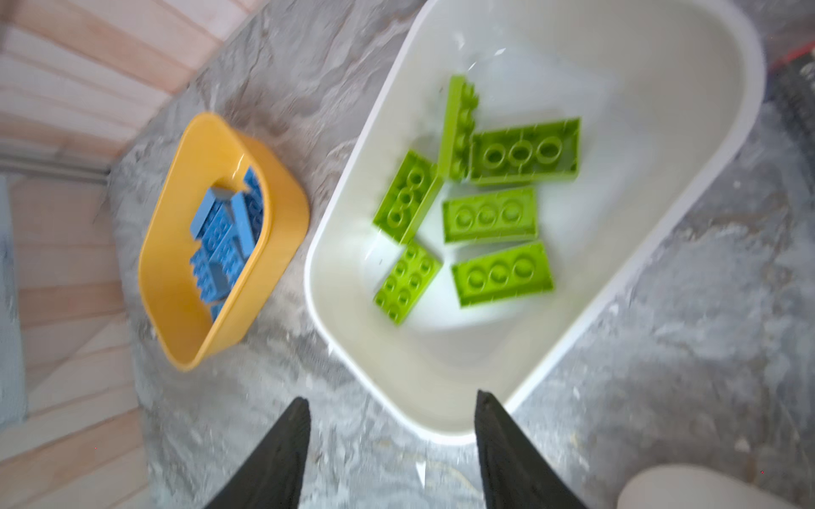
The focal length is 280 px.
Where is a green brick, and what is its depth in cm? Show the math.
Position in the image: (417, 267)
Edge pixels: (385, 312), (427, 251)
Size in pixels = sqrt((427 - 385)^2 + (312 - 251)^2) = 74 px
Real size: about 6.2 cm
Distance = focal length * real size / size in pixels = 280 * 6.2 / 74 = 23.5 cm
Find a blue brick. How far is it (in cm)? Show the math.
Position in the image: (219, 195)
Edge pixels: (190, 232), (223, 188)
Size in pixels = sqrt((223 - 190)^2 + (232 - 188)^2) = 55 px
Real size: about 6.8 cm
Distance = focal length * real size / size in pixels = 280 * 6.8 / 55 = 34.6 cm
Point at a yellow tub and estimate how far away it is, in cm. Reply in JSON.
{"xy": [216, 154], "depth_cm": 32.8}
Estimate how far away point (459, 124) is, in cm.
19.6
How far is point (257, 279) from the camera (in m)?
0.283
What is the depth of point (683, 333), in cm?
16.6
